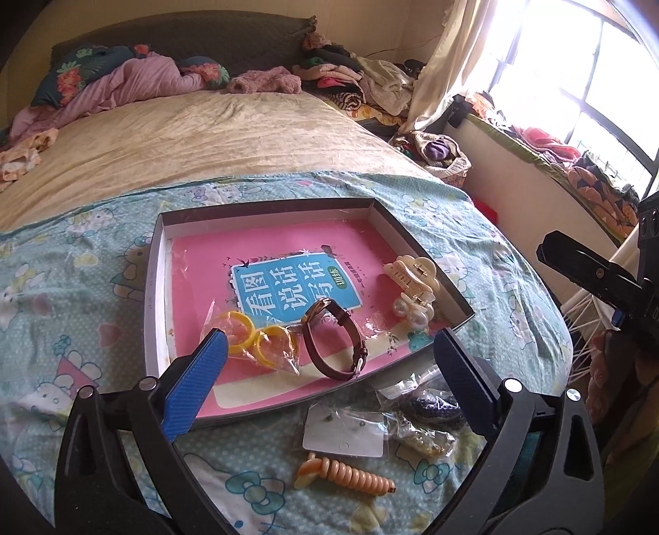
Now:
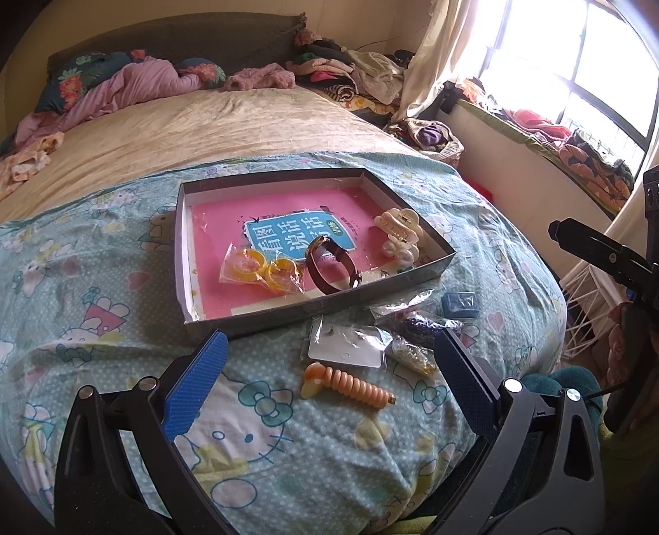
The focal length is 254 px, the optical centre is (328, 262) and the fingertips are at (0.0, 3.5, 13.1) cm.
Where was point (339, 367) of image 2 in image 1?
[337, 458]
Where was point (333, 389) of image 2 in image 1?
[329, 480]
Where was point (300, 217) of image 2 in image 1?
[297, 262]
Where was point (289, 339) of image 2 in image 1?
[281, 427]
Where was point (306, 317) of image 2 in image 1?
[301, 402]
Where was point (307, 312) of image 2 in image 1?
[302, 400]
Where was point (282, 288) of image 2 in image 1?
[273, 366]
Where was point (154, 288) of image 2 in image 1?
[127, 349]
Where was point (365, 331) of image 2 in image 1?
[368, 417]
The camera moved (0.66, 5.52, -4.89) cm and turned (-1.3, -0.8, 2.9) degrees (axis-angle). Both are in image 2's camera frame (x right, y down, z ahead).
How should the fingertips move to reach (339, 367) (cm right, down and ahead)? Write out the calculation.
Match in image 1: (337, 458)
Lens distortion: too large to triangulate
Estimated depth ≈ 20.6 cm
Right of the camera ≈ 0.9 cm
Down from the camera ≈ 9.1 cm
Offset = (right, down, depth) - fingertips = (0.9, 9.1, 20.6) - (0.0, 3.5, 13.1) = (0.9, 5.6, 7.5) cm
Between the fingers? no
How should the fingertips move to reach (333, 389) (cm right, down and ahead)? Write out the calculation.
Match in image 1: (329, 480)
Lens distortion: too large to triangulate
Estimated depth ≈ 18.9 cm
Right of the camera ≈ 0.3 cm
Down from the camera ≈ 10.4 cm
Offset = (right, down, depth) - fingertips = (0.3, 10.4, 18.9) - (0.0, 3.5, 13.1) = (0.3, 6.9, 5.8) cm
Between the fingers? no
